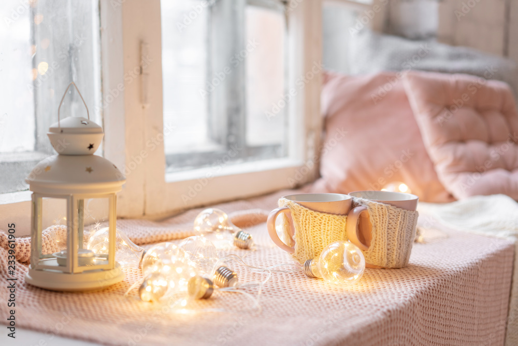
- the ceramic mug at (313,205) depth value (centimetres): 91.1
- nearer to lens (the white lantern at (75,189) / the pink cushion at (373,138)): white lantern
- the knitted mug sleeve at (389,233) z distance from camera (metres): 0.923
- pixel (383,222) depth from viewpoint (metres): 0.922
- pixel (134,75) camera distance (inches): 44.7
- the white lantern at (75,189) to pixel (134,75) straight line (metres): 0.353
